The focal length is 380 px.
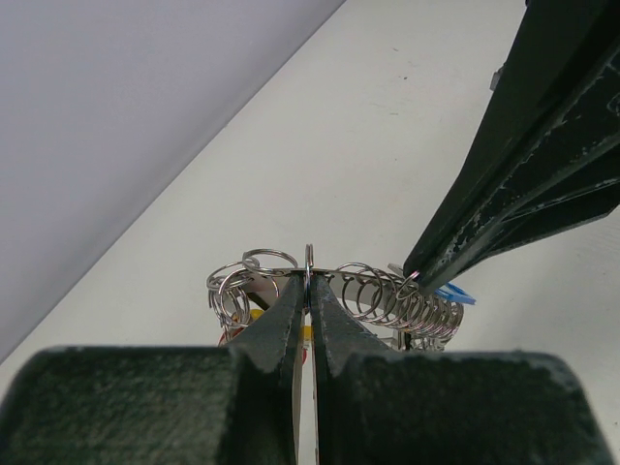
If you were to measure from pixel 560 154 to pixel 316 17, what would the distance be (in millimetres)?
759

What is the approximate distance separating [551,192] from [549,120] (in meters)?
0.029

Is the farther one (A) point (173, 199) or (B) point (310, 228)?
(A) point (173, 199)

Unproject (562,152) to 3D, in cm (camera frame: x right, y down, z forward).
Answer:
(6.8, -2.2, 10.1)

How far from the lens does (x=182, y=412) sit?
3.1 cm

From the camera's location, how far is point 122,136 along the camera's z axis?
58.2 centimetres

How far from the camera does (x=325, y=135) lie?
0.554m

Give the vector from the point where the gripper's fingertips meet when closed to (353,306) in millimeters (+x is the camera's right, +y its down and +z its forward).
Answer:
(17, 10, 3)

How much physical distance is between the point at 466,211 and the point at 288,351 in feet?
0.249

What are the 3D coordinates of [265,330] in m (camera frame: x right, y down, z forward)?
(-0.010, 0.022, 0.089)

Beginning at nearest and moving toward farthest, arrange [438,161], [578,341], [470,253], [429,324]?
[470,253] → [429,324] → [578,341] → [438,161]

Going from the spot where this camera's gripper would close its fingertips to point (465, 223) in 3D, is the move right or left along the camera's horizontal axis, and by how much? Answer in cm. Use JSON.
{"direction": "right", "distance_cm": 4.9}

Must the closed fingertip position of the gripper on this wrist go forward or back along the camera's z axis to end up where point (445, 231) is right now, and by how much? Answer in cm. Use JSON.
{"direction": "back", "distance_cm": 2.4}

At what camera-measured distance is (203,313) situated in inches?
18.21

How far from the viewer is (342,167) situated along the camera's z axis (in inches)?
19.91

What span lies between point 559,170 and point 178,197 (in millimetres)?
578

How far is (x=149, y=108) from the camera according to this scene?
595mm

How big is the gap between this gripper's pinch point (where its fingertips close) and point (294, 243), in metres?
0.318

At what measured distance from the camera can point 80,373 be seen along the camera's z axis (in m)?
0.033

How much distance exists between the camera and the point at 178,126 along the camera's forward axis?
63.8 centimetres

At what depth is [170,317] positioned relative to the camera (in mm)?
480

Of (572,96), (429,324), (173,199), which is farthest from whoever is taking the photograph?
(173,199)

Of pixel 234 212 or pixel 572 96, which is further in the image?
pixel 234 212

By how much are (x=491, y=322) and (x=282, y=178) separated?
12.85 inches

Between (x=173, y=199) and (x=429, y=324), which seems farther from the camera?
(x=173, y=199)

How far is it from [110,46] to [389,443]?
25.17 inches

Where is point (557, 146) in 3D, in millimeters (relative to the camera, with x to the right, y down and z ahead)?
(67, -24, 101)
